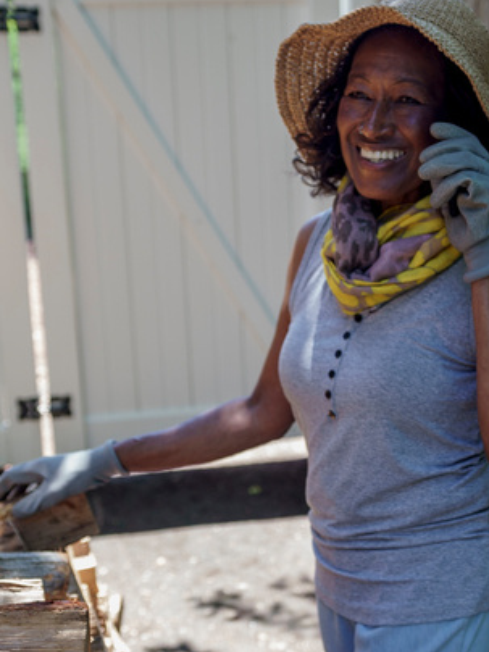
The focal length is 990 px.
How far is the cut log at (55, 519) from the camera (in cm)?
206.4
